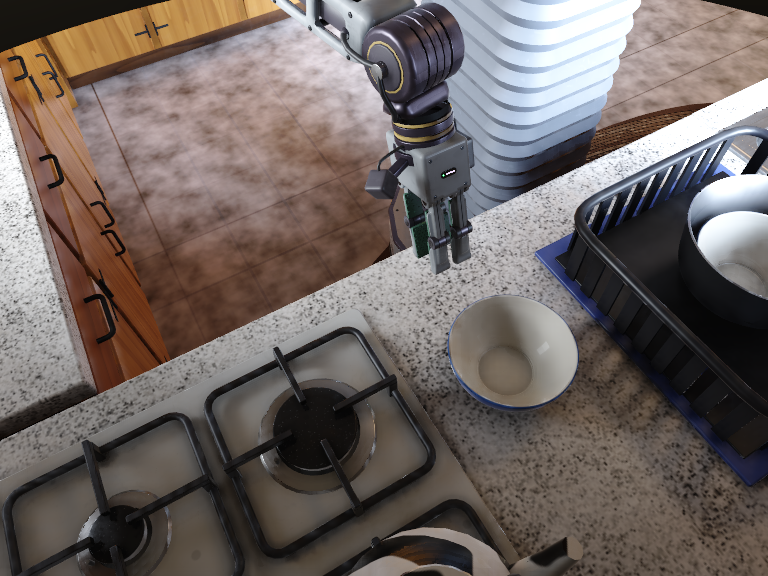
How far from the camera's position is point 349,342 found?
74.5 cm

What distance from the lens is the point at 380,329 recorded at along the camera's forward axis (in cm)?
76.1

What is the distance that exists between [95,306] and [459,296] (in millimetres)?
665

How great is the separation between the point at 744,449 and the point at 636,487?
13.1 cm

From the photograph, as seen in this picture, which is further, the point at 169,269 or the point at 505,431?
the point at 169,269

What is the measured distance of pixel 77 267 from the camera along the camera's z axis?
103.3 centimetres

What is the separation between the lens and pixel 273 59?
2.645 meters

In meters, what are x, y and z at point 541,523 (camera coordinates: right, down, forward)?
(0.170, 0.254, 0.618)

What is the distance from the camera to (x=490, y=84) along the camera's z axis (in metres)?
1.154

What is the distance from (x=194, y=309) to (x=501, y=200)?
107.6 cm

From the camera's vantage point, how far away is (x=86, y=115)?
8.076ft

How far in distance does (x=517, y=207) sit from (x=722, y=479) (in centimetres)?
44.7

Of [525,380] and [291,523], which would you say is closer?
[291,523]

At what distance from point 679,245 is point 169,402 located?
0.672 m

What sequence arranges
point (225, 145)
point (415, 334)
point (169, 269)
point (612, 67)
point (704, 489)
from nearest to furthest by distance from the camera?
point (704, 489)
point (415, 334)
point (612, 67)
point (169, 269)
point (225, 145)

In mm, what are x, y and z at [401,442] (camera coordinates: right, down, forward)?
(20, 180, 667)

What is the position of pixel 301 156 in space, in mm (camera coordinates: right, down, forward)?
(-328, -522, 2273)

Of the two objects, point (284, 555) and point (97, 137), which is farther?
point (97, 137)

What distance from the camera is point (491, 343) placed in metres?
0.729

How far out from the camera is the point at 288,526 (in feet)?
2.032

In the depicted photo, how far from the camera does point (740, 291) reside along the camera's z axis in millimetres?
633

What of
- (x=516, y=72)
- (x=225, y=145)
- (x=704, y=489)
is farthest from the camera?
(x=225, y=145)

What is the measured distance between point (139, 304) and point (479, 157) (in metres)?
0.986
